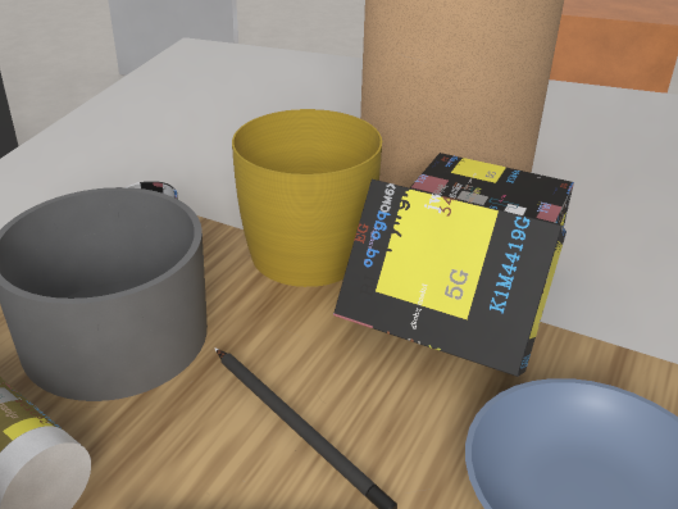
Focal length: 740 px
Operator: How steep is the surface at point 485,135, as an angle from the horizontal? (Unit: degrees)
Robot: 90
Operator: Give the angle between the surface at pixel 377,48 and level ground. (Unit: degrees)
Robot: 90
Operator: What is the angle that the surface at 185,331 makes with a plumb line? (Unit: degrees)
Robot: 2
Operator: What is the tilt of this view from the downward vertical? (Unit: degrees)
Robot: 56
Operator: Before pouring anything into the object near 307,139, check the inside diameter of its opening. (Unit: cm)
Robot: 9.4
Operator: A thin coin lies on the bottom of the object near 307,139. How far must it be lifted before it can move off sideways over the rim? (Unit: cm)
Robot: 8.4
